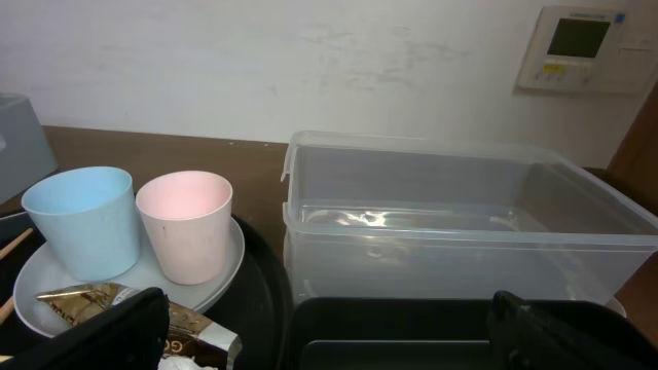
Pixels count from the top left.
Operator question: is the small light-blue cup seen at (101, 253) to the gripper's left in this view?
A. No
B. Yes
B. Yes
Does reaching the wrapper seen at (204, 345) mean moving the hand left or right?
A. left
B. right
A. left
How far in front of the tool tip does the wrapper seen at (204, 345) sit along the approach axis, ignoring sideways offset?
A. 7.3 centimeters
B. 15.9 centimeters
A. 7.3 centimeters
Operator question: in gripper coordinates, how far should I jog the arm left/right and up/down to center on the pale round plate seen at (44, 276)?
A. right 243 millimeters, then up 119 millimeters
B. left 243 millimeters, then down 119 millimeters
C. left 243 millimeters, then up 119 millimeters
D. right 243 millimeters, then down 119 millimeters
B. left 243 millimeters, then down 119 millimeters
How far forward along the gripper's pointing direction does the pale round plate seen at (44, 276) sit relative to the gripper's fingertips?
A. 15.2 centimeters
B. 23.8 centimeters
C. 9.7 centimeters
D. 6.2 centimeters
A. 15.2 centimeters
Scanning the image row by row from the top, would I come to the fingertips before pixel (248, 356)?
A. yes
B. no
A. yes
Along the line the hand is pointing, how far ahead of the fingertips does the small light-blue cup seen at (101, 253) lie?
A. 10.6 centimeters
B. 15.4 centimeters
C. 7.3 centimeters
B. 15.4 centimeters
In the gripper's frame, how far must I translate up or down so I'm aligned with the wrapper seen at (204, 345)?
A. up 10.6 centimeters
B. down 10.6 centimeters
B. down 10.6 centimeters
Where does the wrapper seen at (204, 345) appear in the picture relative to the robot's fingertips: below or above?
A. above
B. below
B. below
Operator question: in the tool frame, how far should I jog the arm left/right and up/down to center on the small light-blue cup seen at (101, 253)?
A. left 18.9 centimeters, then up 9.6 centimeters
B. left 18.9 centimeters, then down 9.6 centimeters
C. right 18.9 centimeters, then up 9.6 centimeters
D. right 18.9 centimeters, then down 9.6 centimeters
B. left 18.9 centimeters, then down 9.6 centimeters
